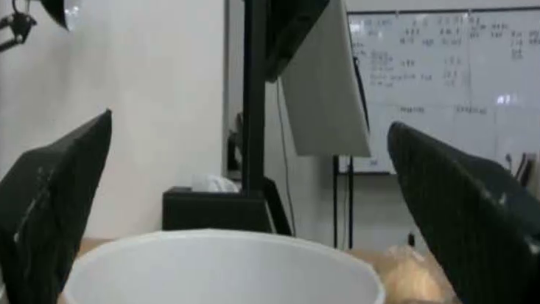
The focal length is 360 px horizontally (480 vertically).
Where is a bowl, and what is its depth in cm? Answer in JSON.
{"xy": [221, 295], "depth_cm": 36.5}
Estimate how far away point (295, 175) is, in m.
2.99
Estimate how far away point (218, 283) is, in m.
0.37
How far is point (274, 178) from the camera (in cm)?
296.1
